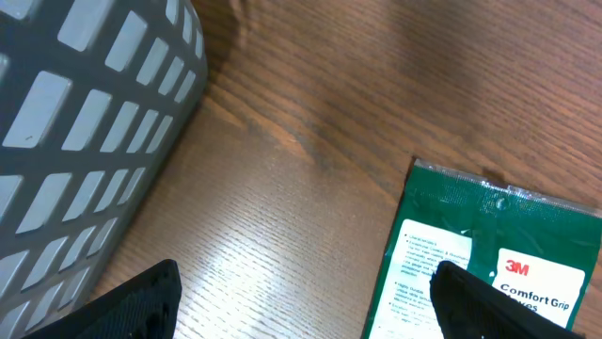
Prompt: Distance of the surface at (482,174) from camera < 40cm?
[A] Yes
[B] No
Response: A

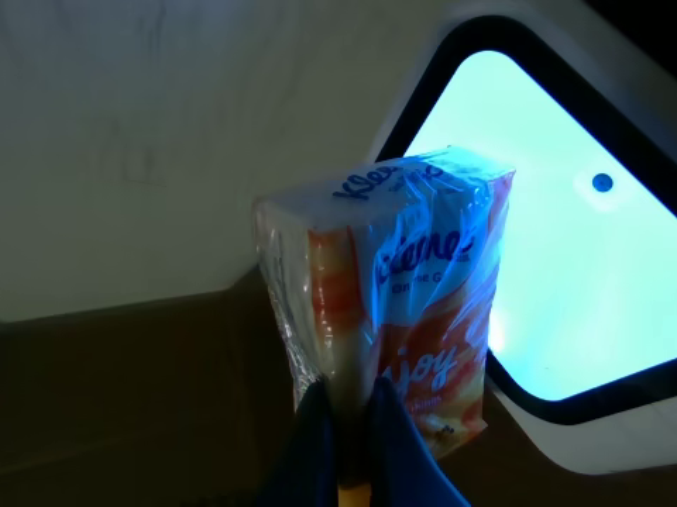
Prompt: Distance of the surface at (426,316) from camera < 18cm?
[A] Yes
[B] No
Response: A

